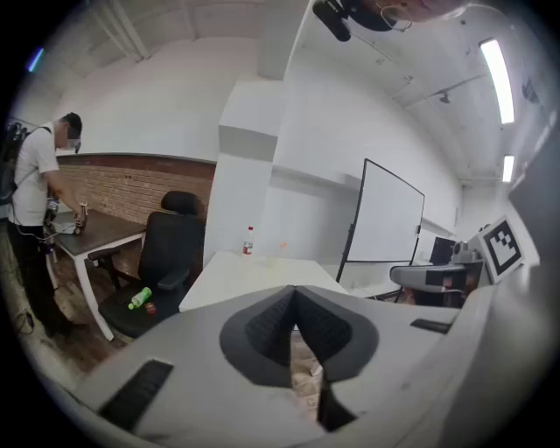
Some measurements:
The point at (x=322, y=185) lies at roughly 1214 mm from the camera.
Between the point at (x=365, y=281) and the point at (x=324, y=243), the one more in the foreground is the point at (x=324, y=243).
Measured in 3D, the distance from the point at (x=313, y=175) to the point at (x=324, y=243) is 682 mm.
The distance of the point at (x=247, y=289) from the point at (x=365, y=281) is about 1713 mm.
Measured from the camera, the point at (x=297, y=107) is 908 mm away.
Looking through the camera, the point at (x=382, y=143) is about 1185 mm away.
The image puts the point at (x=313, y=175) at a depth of 1020 mm.
